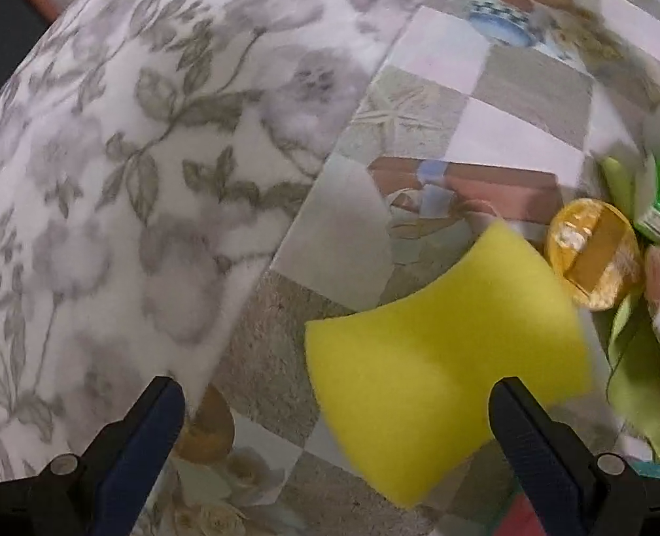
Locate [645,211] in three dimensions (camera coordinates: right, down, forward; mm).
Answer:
(139, -25, 136)

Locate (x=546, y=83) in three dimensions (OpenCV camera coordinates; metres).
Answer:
(0.120, -0.103, 0.183)

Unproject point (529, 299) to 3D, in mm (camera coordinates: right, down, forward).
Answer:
(70, 11, 128)

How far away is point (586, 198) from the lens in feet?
0.498

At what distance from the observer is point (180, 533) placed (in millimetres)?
148

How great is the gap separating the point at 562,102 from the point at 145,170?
22.8 centimetres

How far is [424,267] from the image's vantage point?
167 mm

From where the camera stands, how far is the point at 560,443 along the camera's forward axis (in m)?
0.074

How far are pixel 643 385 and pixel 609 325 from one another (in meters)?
0.035

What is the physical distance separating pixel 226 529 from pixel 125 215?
0.529 feet

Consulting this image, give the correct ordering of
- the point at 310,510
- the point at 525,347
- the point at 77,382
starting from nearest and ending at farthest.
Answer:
the point at 525,347 < the point at 310,510 < the point at 77,382

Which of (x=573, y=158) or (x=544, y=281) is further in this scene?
(x=573, y=158)

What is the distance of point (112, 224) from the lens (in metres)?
0.189

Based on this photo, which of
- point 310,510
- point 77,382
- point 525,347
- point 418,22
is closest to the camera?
point 525,347

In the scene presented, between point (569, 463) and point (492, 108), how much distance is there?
0.561 ft

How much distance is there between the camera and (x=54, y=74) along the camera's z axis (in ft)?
0.756

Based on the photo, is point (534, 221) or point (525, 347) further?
point (534, 221)

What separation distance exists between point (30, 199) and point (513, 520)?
1.012 feet

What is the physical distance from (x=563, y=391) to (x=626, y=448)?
6.9 centimetres

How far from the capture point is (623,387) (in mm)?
142

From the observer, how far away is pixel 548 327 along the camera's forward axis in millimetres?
126

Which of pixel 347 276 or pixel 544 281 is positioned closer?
pixel 544 281

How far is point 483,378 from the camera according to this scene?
0.404ft
